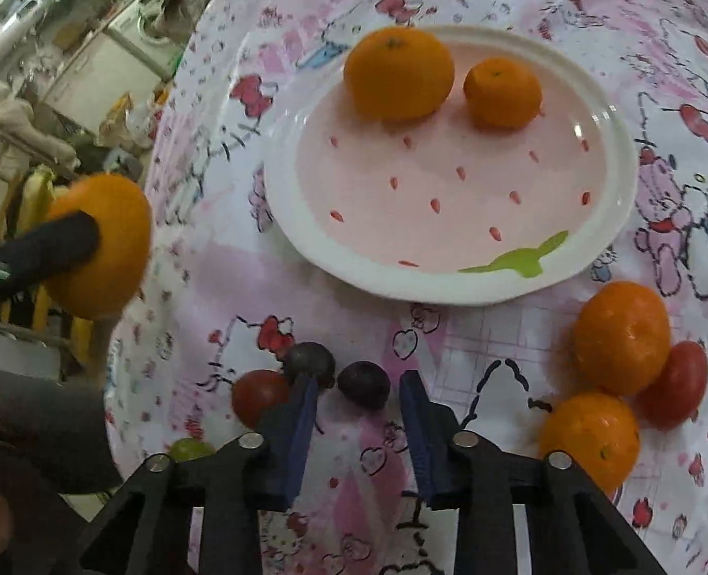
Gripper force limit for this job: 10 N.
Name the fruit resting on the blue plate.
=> The plate is pink; it holds orange citrus fruits.
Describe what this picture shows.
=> A black gripper reaches toward small dark round fruits on a cartoon-print tablecloth, with orange citrus fruits on and around a pink plate and another held up at the left.
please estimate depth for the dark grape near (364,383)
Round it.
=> roughly 0.12 m
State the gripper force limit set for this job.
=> The gripper force limit is 10 N.
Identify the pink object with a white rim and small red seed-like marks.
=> It is a plate with a strawberry-style design.
